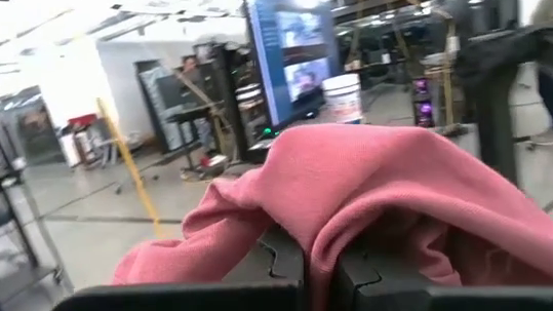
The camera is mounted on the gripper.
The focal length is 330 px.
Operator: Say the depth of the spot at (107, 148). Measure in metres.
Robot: 5.42 m
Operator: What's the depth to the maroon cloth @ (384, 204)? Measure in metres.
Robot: 0.08 m
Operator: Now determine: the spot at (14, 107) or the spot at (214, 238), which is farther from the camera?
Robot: The spot at (14, 107)
